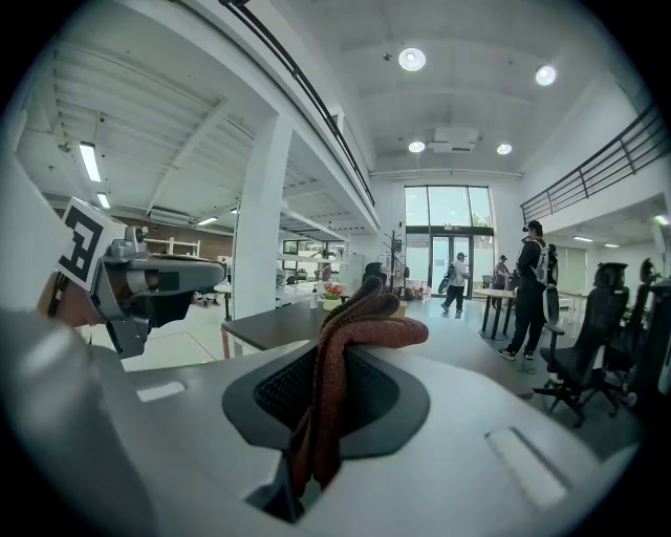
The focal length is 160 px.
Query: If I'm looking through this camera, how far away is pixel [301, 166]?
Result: about 232 cm
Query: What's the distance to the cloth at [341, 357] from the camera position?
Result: about 9 cm
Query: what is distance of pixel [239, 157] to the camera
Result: about 207 cm
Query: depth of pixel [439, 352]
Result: about 50 cm
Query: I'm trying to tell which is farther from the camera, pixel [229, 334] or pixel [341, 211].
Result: pixel [341, 211]
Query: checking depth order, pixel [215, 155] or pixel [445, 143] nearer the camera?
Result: pixel [215, 155]
